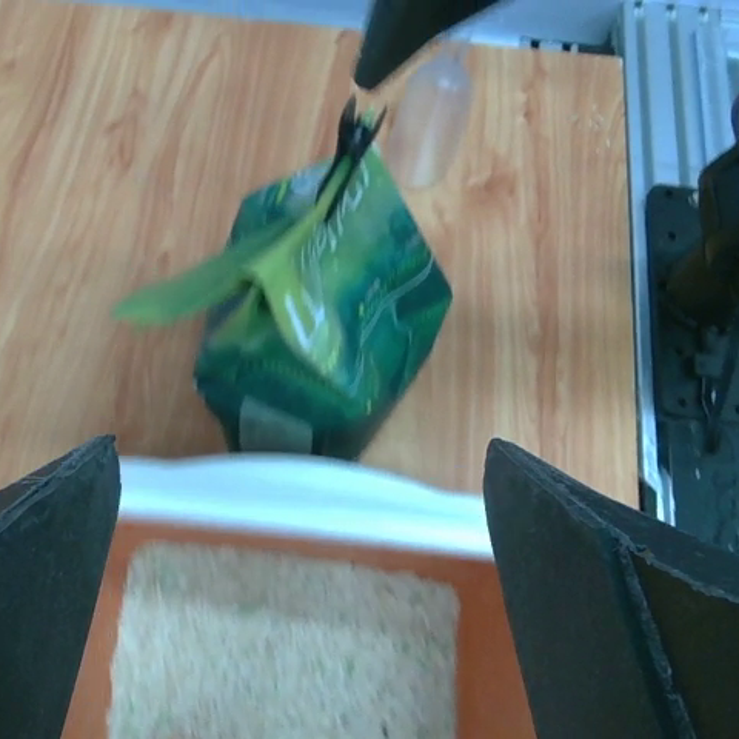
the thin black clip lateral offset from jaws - 26mm right.
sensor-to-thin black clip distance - 351mm.
